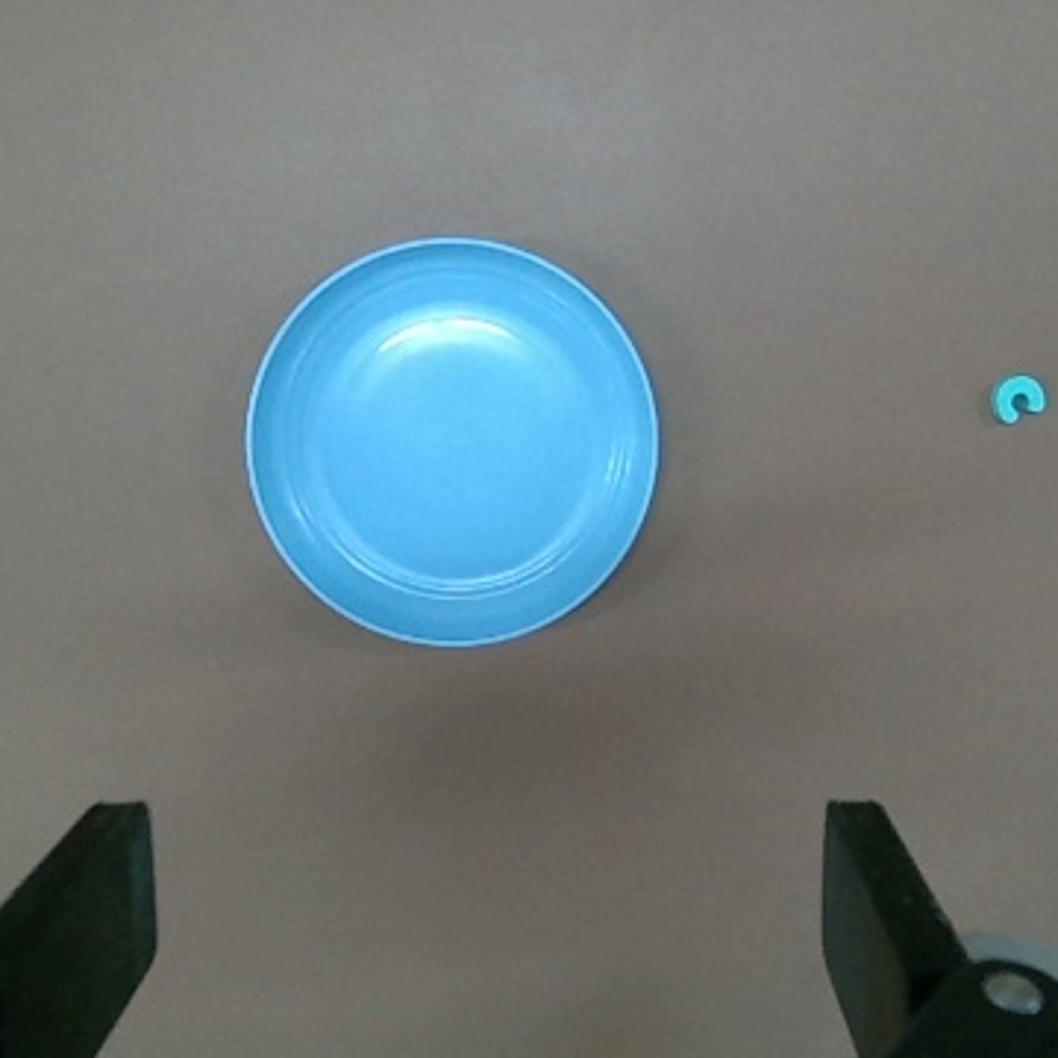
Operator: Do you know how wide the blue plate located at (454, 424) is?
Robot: 0.198 metres
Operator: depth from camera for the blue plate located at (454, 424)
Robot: 0.568 metres
